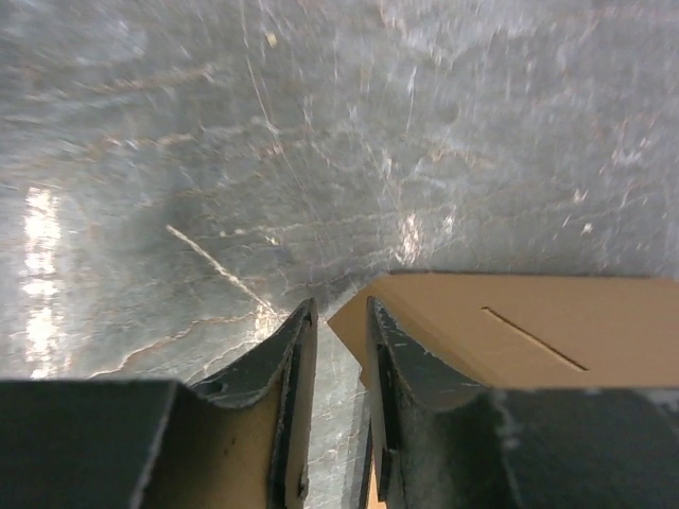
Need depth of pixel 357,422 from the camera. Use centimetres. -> 21.9 cm
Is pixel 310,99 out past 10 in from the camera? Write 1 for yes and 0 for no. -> 0
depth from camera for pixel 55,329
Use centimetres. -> 15.1 cm
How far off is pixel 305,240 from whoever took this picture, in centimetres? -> 18.8 cm
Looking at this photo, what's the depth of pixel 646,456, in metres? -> 0.030 m
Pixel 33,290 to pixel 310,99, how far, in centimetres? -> 12.8 cm
